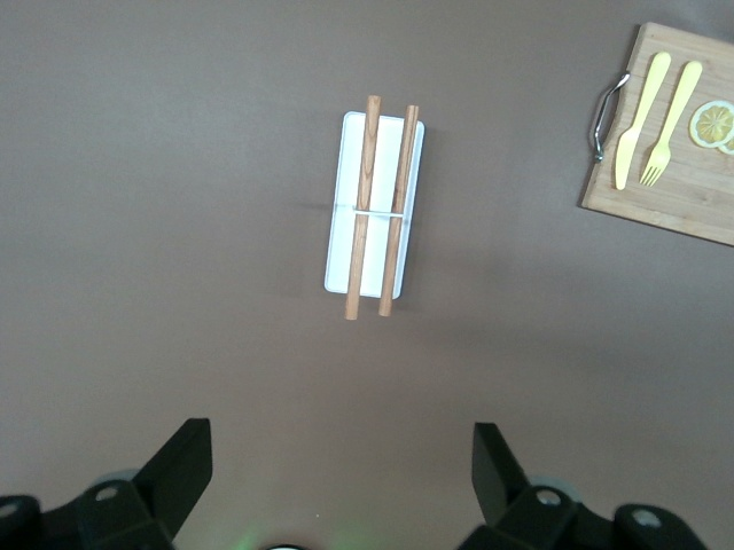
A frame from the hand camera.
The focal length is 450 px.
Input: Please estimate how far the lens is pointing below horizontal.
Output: ~80°
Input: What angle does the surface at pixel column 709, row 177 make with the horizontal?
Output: ~4°
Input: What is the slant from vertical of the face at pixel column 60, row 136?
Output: ~90°
